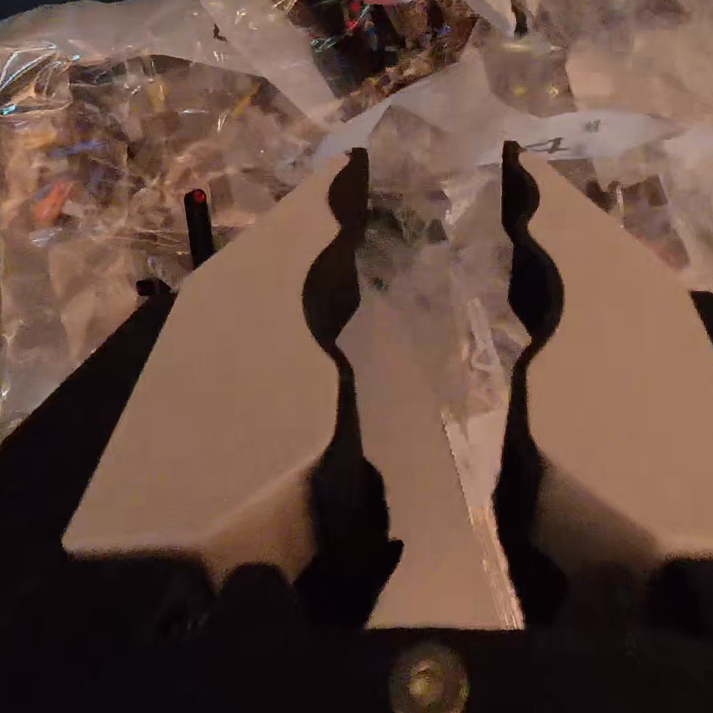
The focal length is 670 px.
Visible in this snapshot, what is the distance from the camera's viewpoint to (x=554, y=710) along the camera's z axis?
2.08 inches

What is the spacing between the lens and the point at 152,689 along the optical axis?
0.057 m

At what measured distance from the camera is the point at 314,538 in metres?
0.079

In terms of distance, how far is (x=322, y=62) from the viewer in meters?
0.363

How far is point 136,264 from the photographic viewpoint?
1.159 ft

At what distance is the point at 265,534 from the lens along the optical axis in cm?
7.3

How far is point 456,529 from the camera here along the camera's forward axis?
0.341 metres
